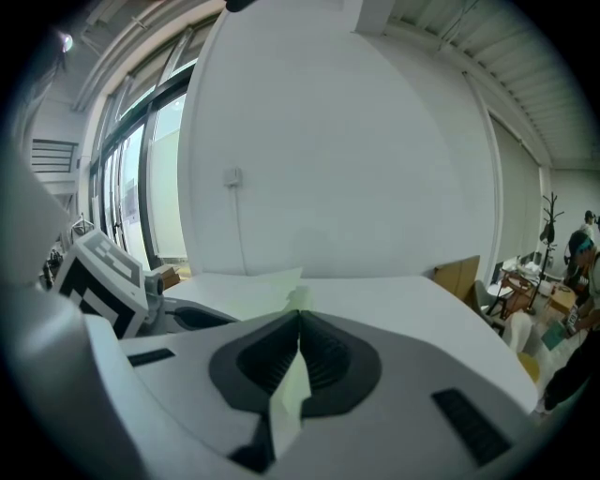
[request] From this vantage point, how far off is point x=268, y=238 (m)? Leave out the unit.
[reply] 0.663
[request] Tell me the distance between point x=244, y=229 and point x=268, y=238. (in m) Leave out the unit.
[reply] 0.133
[request] Distance between point x=248, y=114 and point x=337, y=239 please
(in m) Leave out the unit.
[reply] 0.772
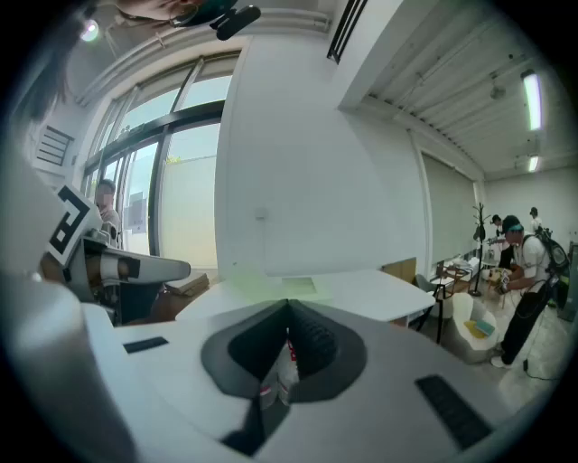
[request] From this vantage point, how far off is the green box @ x=276, y=287 (m)? Leave out the unit.
[reply] 0.791
[request] Tell me the distance between the green box @ x=276, y=287 and point x=252, y=208. (in m) Leave out the unit.
[reply] 0.597
[request] Distance between point x=198, y=290 and point x=327, y=242 please
(in m) Leave out the unit.
[reply] 1.015
